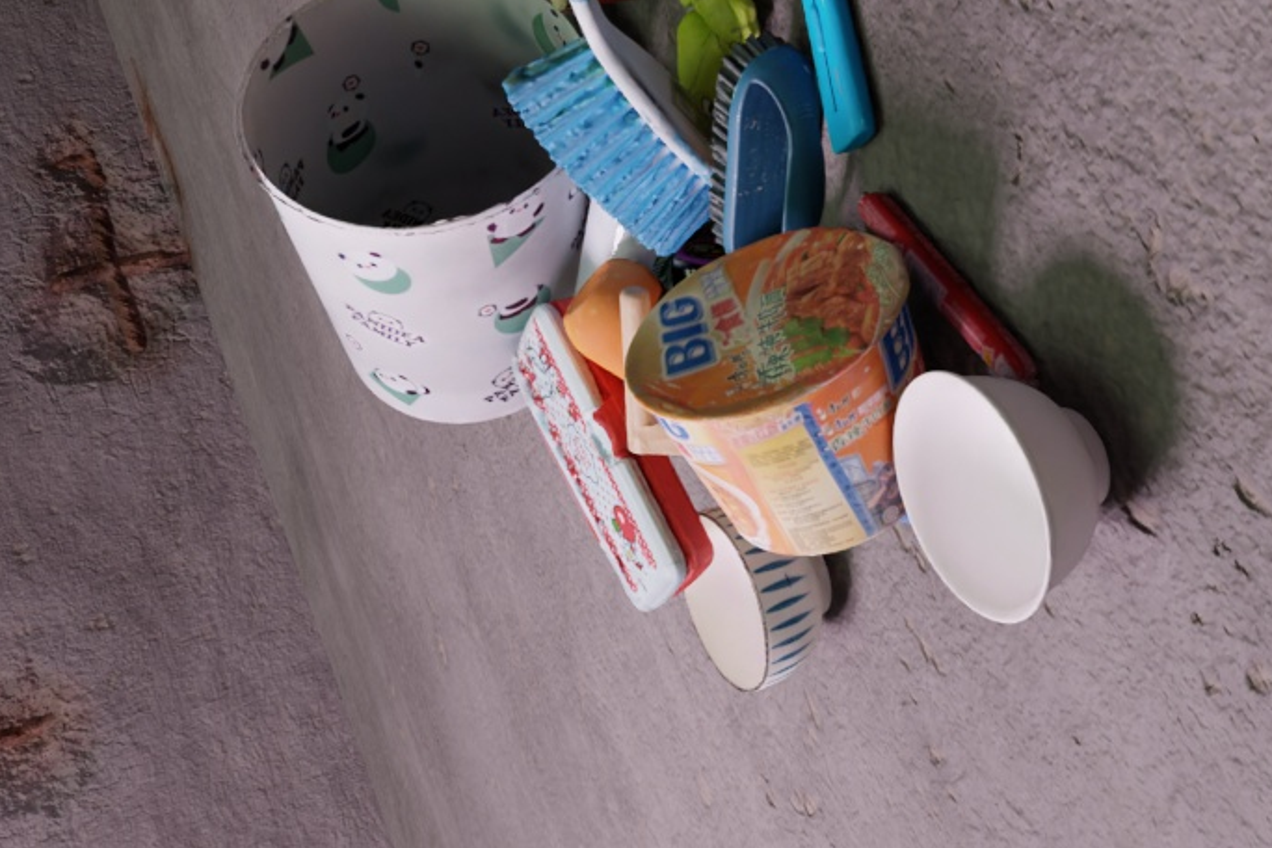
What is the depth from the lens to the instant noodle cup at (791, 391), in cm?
87.1
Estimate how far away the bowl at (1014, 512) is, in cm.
78.5
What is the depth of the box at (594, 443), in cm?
108.4
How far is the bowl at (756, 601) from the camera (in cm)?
107.6
